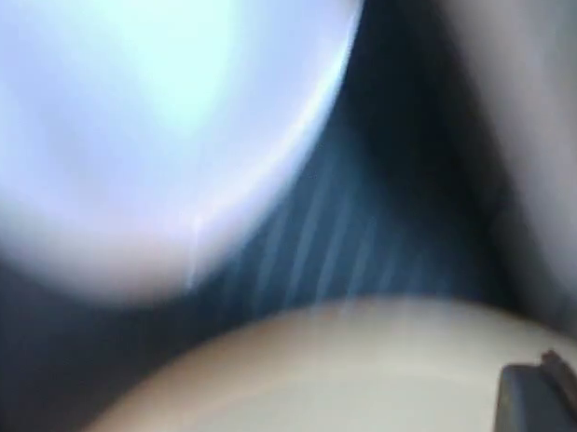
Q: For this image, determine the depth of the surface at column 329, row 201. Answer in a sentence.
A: By my estimate, the surface at column 329, row 201 is 28.1 cm from the camera.
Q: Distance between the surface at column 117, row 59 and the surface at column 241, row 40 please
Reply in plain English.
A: Straight-line distance, the surface at column 117, row 59 to the surface at column 241, row 40: 3.8 cm.
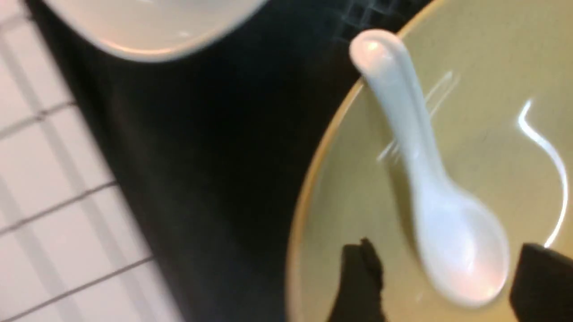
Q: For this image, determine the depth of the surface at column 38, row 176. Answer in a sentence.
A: By my estimate, the surface at column 38, row 176 is 22.8 cm from the camera.
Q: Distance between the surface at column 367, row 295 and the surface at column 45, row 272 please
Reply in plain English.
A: Straight-line distance, the surface at column 367, row 295 to the surface at column 45, row 272: 22.5 cm.
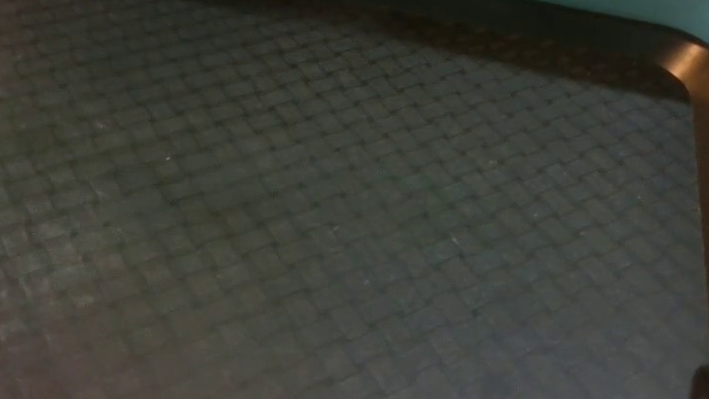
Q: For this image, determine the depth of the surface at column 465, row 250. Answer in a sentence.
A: By my estimate, the surface at column 465, row 250 is 28.1 cm from the camera.
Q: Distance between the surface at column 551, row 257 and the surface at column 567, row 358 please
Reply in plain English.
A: Straight-line distance, the surface at column 551, row 257 to the surface at column 567, row 358: 3.9 cm.
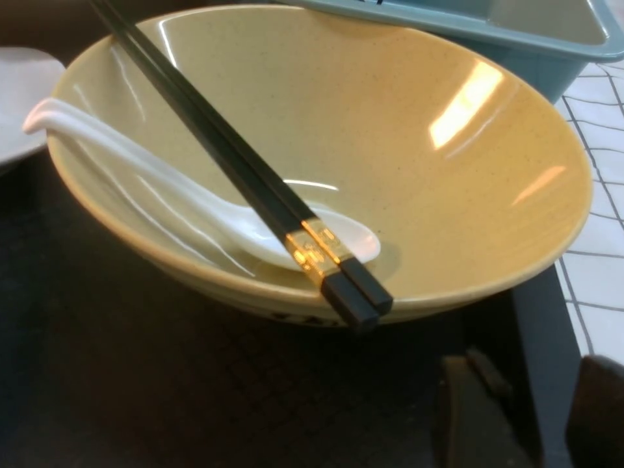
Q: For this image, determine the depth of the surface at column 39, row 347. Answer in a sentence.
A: By my estimate, the surface at column 39, row 347 is 24.2 cm from the camera.
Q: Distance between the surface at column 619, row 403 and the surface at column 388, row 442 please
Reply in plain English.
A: Straight-line distance, the surface at column 619, row 403 to the surface at column 388, row 442: 13.2 cm.
